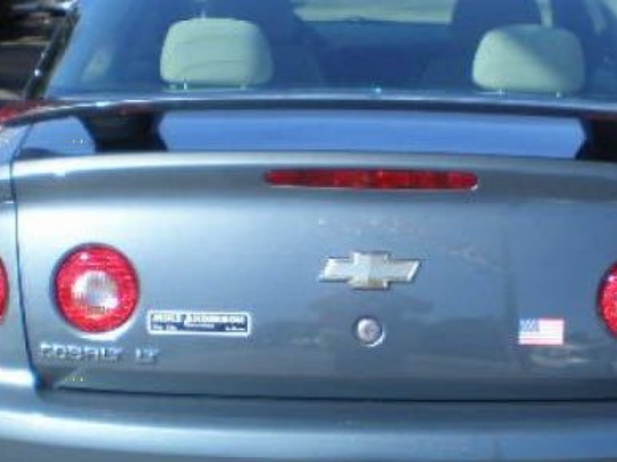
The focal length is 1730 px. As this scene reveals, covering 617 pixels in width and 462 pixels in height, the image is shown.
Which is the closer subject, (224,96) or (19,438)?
(19,438)

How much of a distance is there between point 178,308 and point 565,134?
862mm

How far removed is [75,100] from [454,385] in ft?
4.35

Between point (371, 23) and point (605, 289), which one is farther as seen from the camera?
point (371, 23)

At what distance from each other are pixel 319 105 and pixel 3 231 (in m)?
0.75

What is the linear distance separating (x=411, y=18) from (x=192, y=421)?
2.47m

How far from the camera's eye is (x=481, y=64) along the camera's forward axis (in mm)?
4263

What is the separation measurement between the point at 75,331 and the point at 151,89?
1.06 metres

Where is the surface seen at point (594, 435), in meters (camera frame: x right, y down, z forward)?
(0.52, 0.37, 3.12)

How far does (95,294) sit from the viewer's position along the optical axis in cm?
323

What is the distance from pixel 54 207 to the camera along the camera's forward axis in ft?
10.7

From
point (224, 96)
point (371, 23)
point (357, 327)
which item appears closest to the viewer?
point (357, 327)

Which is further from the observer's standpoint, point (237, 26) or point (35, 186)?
point (237, 26)

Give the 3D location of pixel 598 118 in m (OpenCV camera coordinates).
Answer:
(0.61, -0.24, 3.60)

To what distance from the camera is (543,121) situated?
3545mm

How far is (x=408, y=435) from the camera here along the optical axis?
3.11 metres

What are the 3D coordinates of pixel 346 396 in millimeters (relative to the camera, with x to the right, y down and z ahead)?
(70, 304, 3184)

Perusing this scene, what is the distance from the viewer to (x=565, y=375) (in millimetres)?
3176

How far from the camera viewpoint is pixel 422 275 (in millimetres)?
3157

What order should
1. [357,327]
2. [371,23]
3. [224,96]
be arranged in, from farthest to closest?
[371,23], [224,96], [357,327]

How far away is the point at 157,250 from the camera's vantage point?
320 centimetres

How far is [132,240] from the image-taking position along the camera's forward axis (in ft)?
10.5

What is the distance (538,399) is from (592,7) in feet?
5.51
